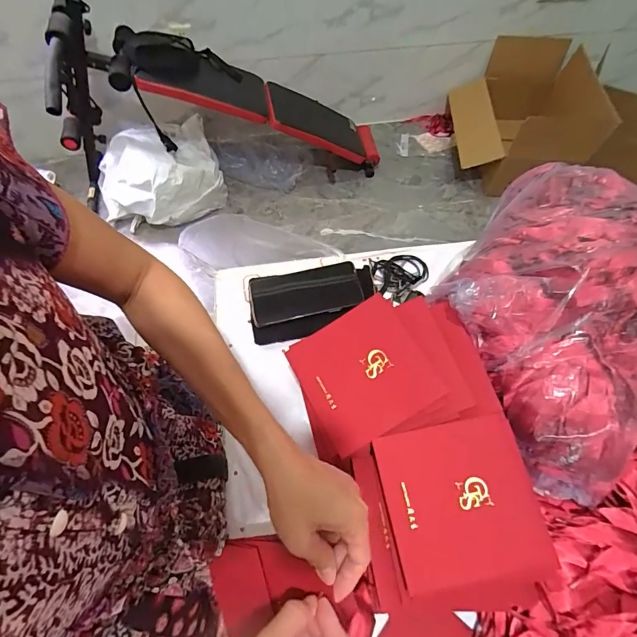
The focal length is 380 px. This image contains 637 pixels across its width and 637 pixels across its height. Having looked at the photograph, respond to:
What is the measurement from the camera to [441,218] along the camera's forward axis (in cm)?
166.5

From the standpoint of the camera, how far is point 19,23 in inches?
49.69

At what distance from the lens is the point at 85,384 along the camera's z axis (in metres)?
0.235

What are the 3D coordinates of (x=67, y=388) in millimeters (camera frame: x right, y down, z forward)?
(-144, 39, 221)

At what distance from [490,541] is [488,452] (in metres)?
0.081

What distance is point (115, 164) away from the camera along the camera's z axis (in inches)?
60.50

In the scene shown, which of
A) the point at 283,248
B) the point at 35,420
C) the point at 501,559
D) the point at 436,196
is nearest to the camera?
the point at 35,420

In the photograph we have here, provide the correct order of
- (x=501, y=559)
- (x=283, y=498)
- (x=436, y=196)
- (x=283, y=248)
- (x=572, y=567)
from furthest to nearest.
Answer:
(x=436, y=196), (x=283, y=248), (x=572, y=567), (x=501, y=559), (x=283, y=498)

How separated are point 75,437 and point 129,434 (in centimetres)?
6.3

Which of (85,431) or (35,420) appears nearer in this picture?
(35,420)

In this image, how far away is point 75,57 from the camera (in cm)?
131.6

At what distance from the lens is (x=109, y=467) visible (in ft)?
0.856

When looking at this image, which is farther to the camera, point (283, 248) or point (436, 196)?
point (436, 196)

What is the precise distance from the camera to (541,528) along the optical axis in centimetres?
37.6

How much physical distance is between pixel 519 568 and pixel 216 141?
2004 millimetres

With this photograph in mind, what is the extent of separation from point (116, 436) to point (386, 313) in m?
0.304

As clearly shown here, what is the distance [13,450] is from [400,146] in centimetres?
194.9

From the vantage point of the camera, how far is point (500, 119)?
182.0 cm

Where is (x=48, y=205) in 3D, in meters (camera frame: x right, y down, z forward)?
(-0.182, -0.078, 0.256)

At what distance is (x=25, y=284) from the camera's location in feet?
0.714

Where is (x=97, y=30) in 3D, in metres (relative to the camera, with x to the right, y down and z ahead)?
(-0.836, -1.097, 1.411)

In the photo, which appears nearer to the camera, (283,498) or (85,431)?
(85,431)

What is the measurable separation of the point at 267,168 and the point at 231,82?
1.213 ft
